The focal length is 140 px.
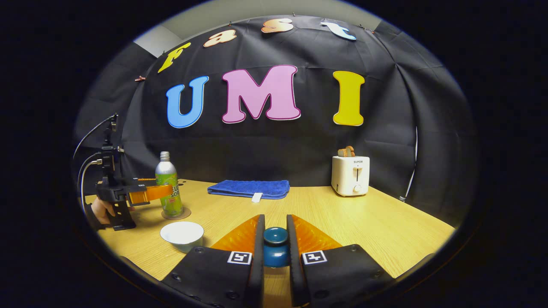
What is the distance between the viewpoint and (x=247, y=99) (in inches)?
23.62

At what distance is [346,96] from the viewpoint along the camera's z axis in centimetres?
52.8

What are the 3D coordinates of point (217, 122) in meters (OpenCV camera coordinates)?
(-0.298, -0.208, 0.649)

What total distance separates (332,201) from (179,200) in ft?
1.690

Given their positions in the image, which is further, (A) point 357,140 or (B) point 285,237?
(A) point 357,140

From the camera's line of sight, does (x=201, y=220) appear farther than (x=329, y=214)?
No

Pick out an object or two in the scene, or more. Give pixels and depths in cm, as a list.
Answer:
- lid (275, 246): 9.2 cm
- white toaster (351, 175): 44.9 cm
- folded blue towel (248, 188): 60.8 cm

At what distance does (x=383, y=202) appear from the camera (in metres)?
0.344

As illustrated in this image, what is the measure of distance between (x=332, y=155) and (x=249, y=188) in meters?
0.440

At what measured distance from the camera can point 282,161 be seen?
67.4 cm

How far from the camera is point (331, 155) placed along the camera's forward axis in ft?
2.088

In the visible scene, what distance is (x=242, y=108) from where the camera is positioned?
62.1 centimetres

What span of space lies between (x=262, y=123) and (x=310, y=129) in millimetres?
229

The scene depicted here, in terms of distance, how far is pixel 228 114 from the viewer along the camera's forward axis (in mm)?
629

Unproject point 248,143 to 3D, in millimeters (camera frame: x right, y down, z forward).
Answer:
(-133, -78, 667)

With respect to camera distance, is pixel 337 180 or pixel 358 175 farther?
pixel 337 180

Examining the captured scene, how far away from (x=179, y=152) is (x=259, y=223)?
847 millimetres

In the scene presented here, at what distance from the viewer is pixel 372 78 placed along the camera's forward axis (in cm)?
46.4
